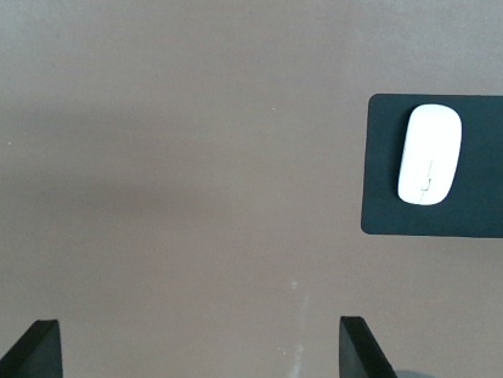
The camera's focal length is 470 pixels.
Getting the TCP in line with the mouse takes 22 centimetres right and 4 centimetres up.
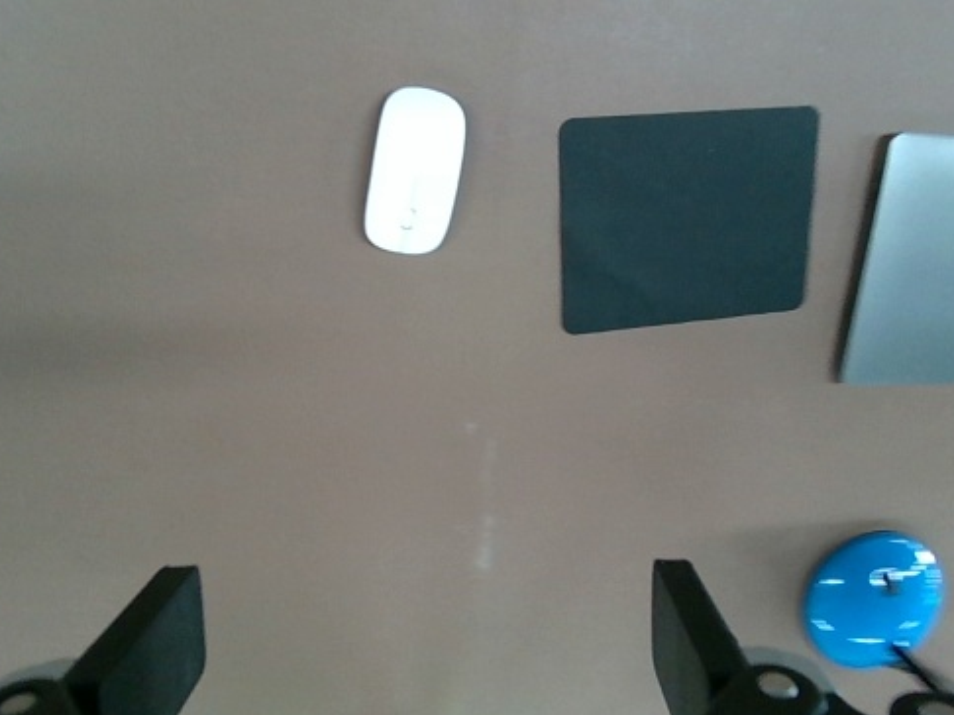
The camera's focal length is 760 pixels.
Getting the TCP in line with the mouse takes 3 centimetres left and 12 centimetres up.
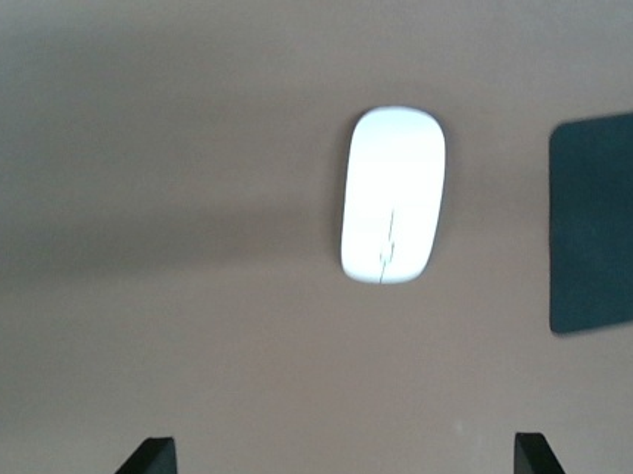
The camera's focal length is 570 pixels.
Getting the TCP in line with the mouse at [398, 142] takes 2 centimetres right and 10 centimetres up.
